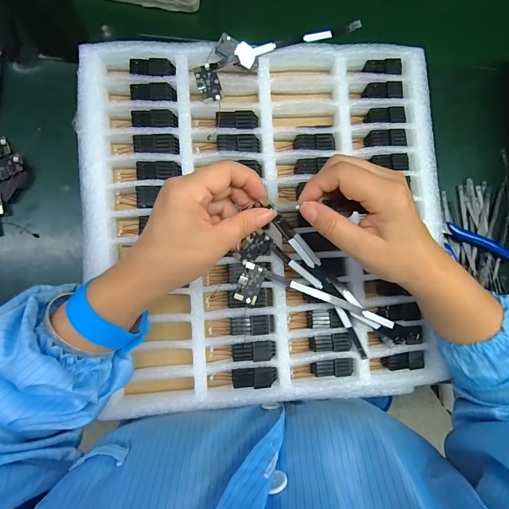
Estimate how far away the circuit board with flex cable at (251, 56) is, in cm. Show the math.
Edges: (203, 98), (359, 19)
Actual size ≈ 17.0 cm
Apparent size = √((359 - 203)² + (98 - 19)²) = 175 px
Focal length ≈ 310 px
Depth = focal length × actual size / apparent size = 310 × 17.0 / 175 = 30.1 cm
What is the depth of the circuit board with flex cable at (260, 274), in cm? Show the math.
Edges: (244, 269), (392, 328)
Actual size ≈ 14.9 cm
Apparent size = √((392 - 244)² + (328 - 269)²) = 159 px
Depth = focal length × actual size / apparent size = 310 × 14.9 / 159 = 29.1 cm
